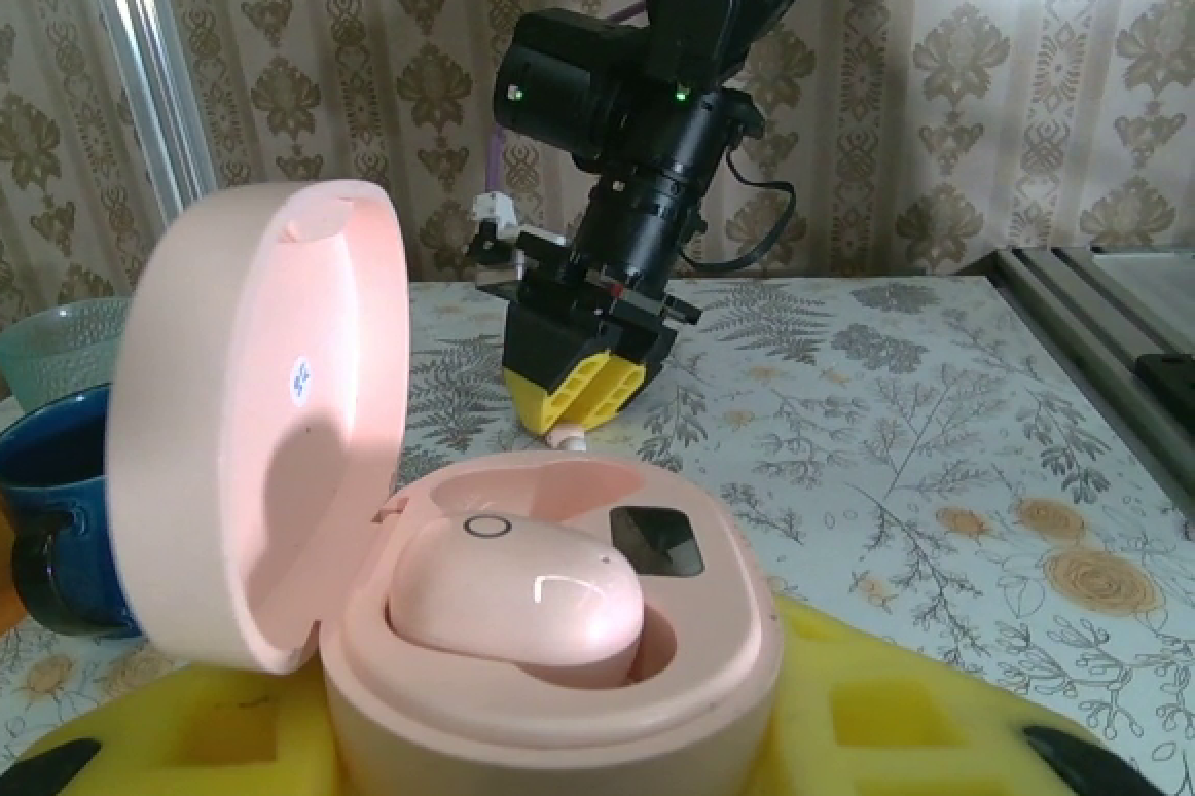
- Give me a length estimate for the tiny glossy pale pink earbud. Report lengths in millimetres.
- 24 millimetres.
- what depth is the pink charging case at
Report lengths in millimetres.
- 61 millimetres.
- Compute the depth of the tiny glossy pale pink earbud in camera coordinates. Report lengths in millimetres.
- 73 millimetres.
